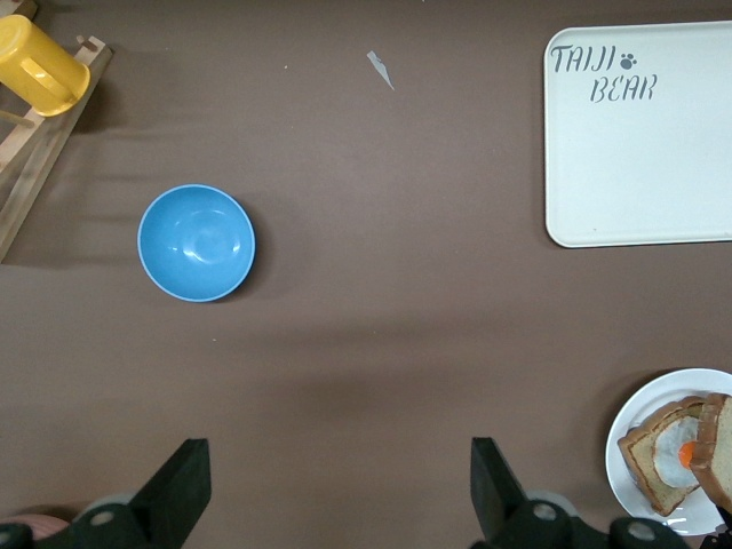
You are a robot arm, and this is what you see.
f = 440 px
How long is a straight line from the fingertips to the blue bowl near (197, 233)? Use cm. 44.3 centimeters
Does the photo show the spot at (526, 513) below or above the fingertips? below
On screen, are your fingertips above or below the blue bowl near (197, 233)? below
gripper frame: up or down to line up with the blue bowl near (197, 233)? up
